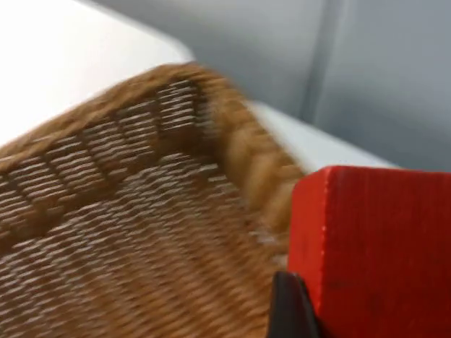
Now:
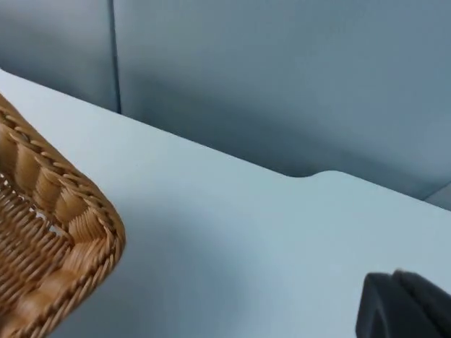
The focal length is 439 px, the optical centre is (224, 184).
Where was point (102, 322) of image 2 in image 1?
out of view
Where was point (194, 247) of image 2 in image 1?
hidden
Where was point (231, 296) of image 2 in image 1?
out of view
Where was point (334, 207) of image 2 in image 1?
out of view
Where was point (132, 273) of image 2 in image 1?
hidden
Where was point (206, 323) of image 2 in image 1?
out of view
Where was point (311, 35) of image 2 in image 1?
out of view
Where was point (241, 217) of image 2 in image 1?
out of view
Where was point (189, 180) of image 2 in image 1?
hidden
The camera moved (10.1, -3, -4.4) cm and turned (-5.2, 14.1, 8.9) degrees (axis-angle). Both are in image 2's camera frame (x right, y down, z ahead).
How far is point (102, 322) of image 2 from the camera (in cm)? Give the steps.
Match in image 1: out of view, so can't triangulate
Depth ≈ 38.8 cm
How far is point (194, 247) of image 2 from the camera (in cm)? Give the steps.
Match in image 1: hidden, so can't triangulate
Depth ≈ 43.0 cm
